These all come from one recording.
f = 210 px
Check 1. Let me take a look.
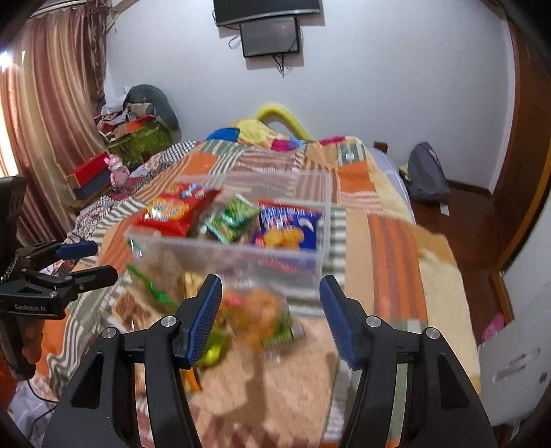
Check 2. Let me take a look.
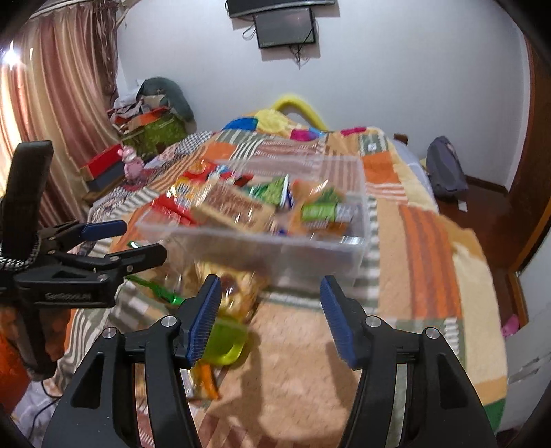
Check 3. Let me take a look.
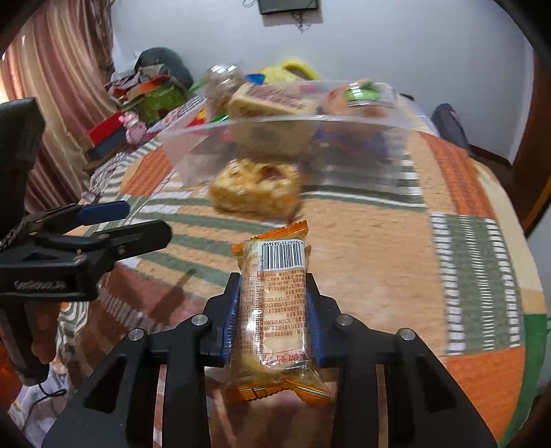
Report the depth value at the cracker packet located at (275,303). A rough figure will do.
It's about 97 mm away.
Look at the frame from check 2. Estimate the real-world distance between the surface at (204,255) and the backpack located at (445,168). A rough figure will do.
They're about 1529 mm apart.
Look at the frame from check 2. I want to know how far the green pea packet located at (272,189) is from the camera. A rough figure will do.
Approximately 263 mm.
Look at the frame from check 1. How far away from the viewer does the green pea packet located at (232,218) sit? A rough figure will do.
The green pea packet located at (232,218) sits about 273 mm away.
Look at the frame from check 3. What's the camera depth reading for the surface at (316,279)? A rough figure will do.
Its depth is about 124 mm.
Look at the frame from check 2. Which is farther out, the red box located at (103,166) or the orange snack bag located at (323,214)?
The red box is more distant.
